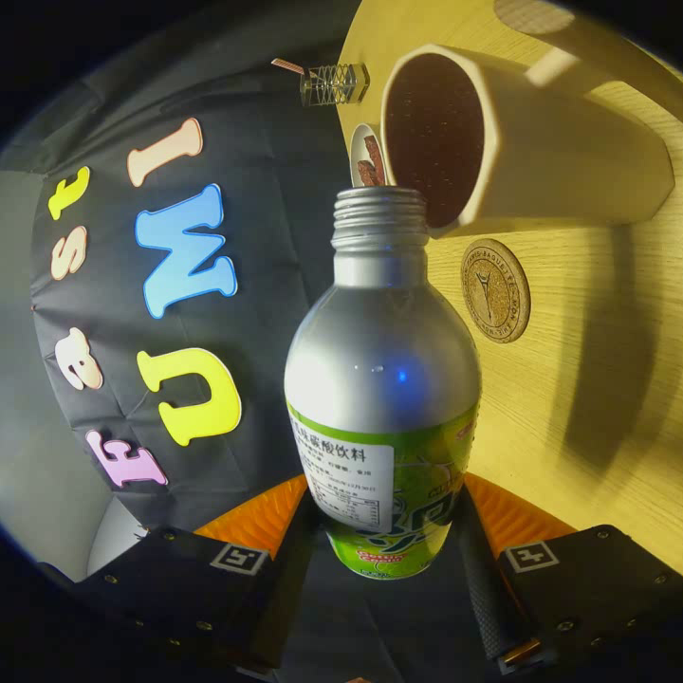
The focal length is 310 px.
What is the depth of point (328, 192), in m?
0.647
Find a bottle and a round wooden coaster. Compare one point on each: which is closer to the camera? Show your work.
Bottle: at (380, 361), depth ≈ 7.7 cm
Round wooden coaster: at (494, 276), depth ≈ 24.0 cm
Depths: 7.7 < 24.0
Closer: bottle
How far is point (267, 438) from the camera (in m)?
0.763
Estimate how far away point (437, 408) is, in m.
0.081
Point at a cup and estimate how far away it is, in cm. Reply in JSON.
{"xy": [511, 150], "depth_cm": 5.5}
